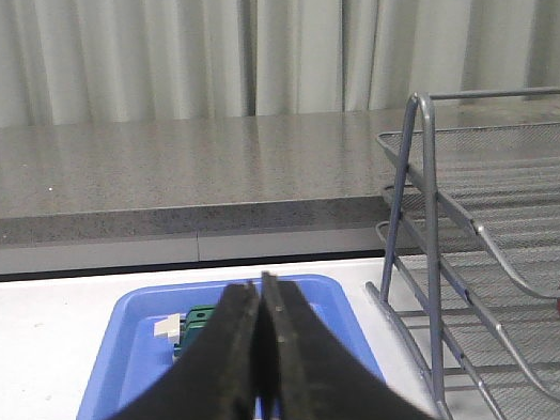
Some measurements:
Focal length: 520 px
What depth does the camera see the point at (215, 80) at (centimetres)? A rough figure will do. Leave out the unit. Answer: 121
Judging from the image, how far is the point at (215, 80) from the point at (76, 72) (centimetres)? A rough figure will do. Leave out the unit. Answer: 32
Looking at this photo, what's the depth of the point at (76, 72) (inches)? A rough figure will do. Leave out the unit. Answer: 46
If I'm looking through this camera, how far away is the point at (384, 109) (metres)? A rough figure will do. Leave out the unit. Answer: 1.26
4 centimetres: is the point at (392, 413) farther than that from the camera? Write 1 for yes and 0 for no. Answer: 1
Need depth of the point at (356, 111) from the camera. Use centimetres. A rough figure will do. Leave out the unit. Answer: 125
